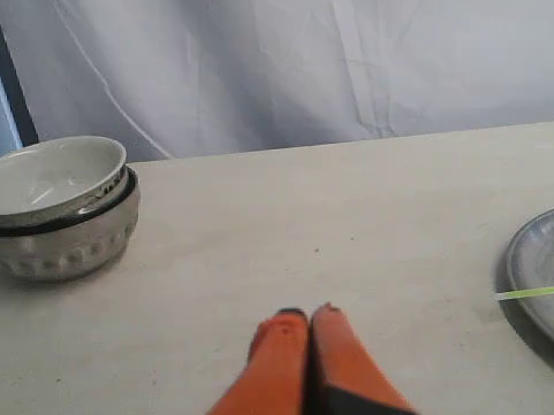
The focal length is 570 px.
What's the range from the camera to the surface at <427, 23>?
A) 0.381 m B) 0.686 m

B

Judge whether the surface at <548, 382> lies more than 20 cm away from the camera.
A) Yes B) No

A

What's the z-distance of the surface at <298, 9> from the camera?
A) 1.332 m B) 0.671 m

B

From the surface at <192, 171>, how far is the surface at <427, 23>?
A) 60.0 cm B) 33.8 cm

B

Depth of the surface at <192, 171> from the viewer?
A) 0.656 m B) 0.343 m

A

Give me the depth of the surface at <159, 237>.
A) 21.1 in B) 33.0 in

A

